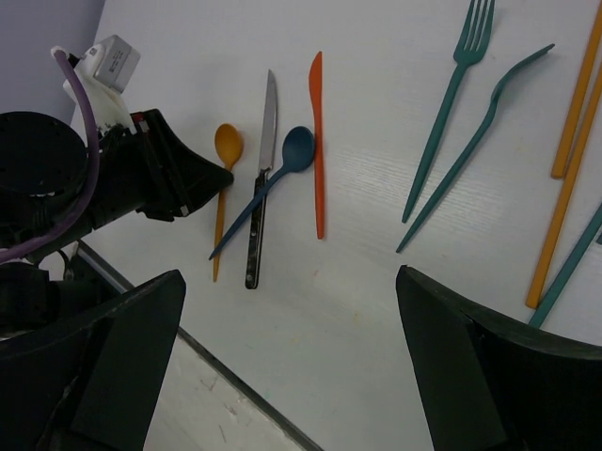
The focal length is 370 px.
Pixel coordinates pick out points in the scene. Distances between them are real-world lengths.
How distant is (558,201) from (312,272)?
0.199 meters

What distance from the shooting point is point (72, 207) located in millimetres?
248

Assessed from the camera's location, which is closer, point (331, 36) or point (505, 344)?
point (505, 344)

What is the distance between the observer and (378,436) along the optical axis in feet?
0.971

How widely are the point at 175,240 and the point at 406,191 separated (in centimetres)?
29.6

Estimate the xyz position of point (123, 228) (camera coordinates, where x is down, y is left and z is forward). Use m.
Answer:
(0.001, 0.258, 0.533)

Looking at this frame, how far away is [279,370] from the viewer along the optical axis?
357mm

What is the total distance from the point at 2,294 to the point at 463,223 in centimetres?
49.0

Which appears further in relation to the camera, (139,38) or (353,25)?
(139,38)

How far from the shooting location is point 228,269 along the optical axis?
408 millimetres

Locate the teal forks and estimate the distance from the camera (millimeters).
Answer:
(449, 101), 285 millimeters

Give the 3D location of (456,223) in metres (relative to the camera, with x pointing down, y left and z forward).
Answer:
(-0.004, -0.116, 0.279)

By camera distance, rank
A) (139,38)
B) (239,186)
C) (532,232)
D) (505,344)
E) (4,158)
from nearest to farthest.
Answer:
(505,344) → (4,158) → (532,232) → (239,186) → (139,38)

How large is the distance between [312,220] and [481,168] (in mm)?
150

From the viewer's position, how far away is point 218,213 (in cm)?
42.3

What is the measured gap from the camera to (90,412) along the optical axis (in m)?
0.084

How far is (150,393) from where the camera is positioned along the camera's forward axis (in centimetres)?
11.5

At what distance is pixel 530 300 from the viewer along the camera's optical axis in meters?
0.245
